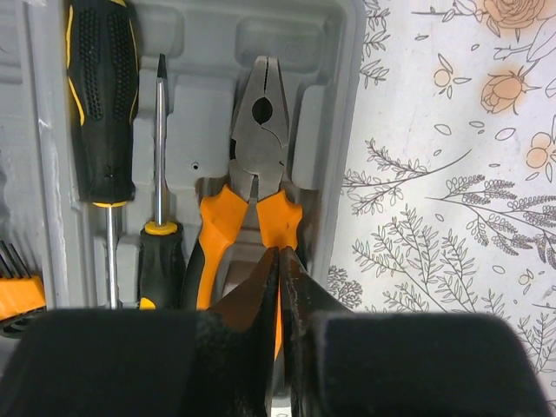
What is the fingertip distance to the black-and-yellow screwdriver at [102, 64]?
10.2 cm.
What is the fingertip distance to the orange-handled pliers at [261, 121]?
5.8 cm.
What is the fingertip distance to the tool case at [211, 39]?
10.0 cm.
